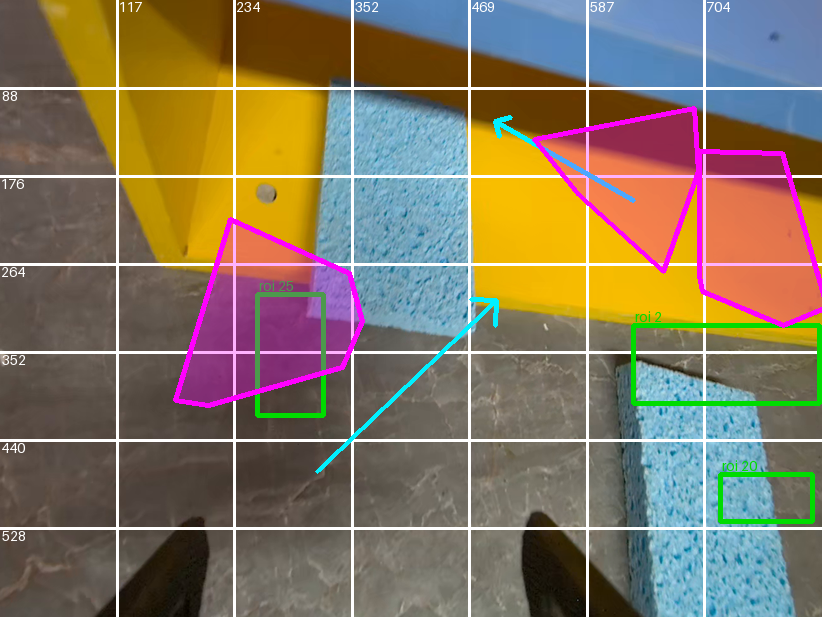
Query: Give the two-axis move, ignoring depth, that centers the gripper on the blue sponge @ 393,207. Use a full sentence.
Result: Lining the jaws up with the blue sponge @ 393,207 requires a translation of 1.6 cm right and 3.1 cm up.
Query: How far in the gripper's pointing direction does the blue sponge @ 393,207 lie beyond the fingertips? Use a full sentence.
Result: Projected onto the approach axis, the distance from the fingertips to the blue sponge @ 393,207 comes to 13.9 cm.
